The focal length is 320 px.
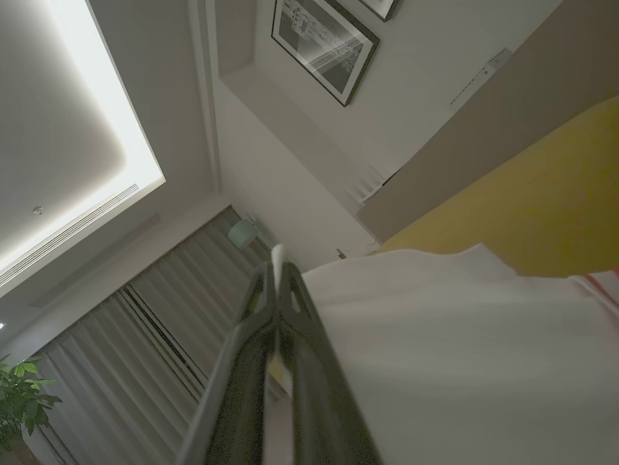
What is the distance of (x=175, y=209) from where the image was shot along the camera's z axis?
11.023ft

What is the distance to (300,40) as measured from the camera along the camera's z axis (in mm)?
1714

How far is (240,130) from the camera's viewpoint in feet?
7.472

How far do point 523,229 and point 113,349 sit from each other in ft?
11.679

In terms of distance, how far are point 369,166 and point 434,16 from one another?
0.852 meters

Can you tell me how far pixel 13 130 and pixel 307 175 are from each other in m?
1.732

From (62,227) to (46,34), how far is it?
163.2 cm

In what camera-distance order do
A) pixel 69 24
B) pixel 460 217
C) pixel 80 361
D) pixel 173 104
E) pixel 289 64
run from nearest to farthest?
pixel 460 217, pixel 69 24, pixel 289 64, pixel 173 104, pixel 80 361

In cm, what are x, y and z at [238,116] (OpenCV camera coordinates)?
(-49.3, -80.1, 215.9)

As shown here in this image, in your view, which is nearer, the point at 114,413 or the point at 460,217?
the point at 460,217

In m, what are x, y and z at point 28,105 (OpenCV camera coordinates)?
(-1.558, -0.713, 1.563)

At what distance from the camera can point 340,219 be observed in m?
2.041

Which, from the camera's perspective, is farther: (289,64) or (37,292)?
(37,292)

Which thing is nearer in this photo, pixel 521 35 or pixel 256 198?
pixel 521 35

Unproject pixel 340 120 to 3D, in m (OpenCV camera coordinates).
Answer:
(0.179, -0.659, 1.907)

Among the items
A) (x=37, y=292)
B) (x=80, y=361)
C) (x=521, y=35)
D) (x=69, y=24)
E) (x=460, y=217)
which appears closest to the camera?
(x=460, y=217)

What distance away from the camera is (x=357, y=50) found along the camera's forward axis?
1.506 meters

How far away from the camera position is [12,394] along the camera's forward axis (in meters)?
2.001

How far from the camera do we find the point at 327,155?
1.995m

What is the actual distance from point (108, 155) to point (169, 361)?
210.0 centimetres

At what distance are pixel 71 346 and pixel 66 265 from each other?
0.909 m

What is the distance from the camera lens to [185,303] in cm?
328.7

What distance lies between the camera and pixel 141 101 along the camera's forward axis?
6.577 ft
